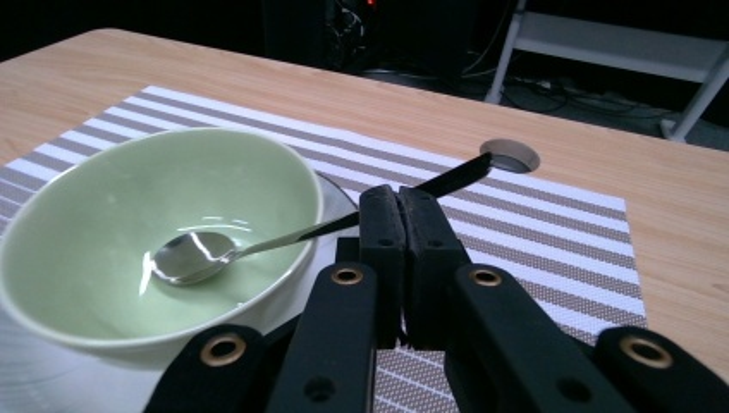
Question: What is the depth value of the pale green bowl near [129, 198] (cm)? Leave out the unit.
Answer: 18.8

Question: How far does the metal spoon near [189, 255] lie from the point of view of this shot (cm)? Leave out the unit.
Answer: 19.1

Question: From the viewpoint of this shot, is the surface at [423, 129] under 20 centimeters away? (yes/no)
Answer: No.

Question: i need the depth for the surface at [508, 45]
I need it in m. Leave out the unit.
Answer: 1.532

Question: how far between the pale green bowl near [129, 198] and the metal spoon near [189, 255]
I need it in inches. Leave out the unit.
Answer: 1.6

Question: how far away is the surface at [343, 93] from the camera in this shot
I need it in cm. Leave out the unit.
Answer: 38.7

